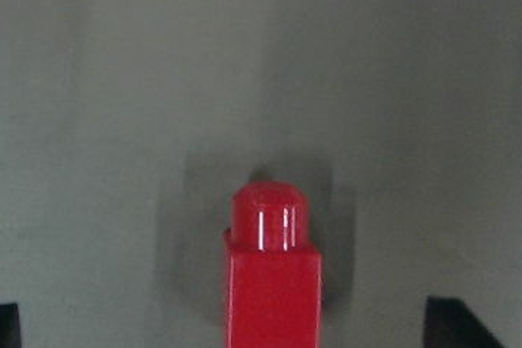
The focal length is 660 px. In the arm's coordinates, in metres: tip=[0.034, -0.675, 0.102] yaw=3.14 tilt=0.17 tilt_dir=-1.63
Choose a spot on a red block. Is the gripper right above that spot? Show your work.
Red block: at (273, 304)
Where the gripper would land: (200, 244)
Error right in the picture ≈ 0.022 m
Error up in the picture ≈ -0.015 m
Picture right, in the arm's axes = (cos(yaw), sin(yaw)) = (cos(3.14), sin(3.14)) = (-1.000, 0.002)
Picture up, in the arm's axes = (-sin(yaw), cos(yaw)) = (-0.002, -1.000)
Move = error right · picture right + error up · picture up = 0.022 · (-1.000, 0.002) + (-0.015) · (-0.002, -1.000) = (-0.022, 0.015) m
Goal = tip + move = (0.034, -0.675) + (-0.022, 0.015) = (0.012, -0.660) m
Distance to move = √((-0.022)² + 0.015²) = 0.027 m
Lined up (within 0.02 m)? 0.027 ≥ 0.02, so no
